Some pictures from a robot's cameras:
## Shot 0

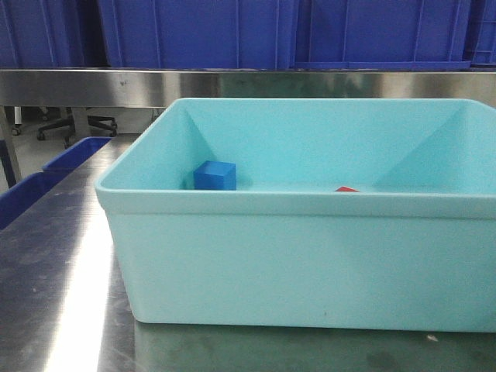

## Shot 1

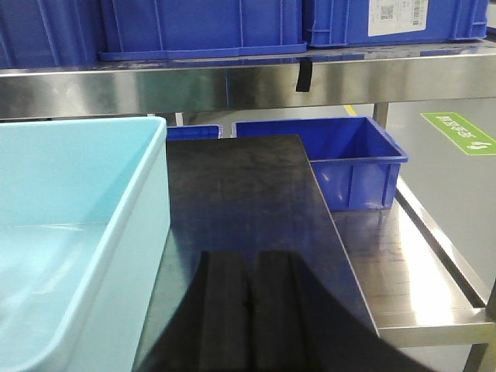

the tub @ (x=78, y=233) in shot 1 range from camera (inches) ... 14.0
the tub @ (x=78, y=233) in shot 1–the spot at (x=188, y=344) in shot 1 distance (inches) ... 12.5
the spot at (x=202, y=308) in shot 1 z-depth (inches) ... 3.4
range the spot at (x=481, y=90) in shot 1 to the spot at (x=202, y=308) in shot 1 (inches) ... 22.5
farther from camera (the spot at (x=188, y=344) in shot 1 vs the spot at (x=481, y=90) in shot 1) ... spot at (x=481, y=90) in shot 1
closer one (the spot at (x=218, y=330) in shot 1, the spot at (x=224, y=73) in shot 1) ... spot at (x=218, y=330) in shot 1
